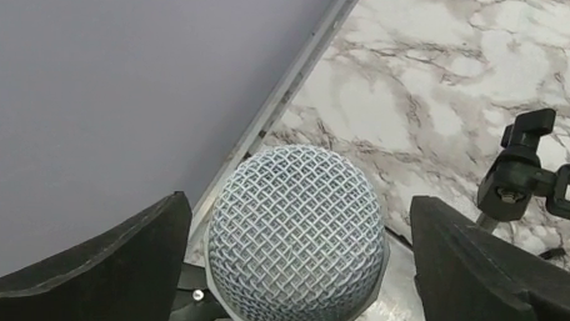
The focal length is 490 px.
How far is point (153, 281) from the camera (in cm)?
11.9
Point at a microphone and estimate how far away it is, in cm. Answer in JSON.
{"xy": [294, 237], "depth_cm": 10.6}
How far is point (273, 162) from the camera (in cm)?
11.4
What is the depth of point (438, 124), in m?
0.526
